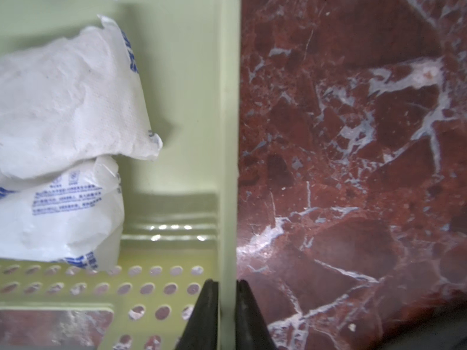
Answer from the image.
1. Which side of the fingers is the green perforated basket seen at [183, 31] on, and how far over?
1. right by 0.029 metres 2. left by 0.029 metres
2.
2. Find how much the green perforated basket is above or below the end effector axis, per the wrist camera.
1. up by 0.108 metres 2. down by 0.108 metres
1.
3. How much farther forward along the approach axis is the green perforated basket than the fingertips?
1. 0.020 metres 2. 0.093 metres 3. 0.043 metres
2.
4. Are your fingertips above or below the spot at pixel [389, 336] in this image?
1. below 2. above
2.
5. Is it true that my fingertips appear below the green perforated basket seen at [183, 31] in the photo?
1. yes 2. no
1.
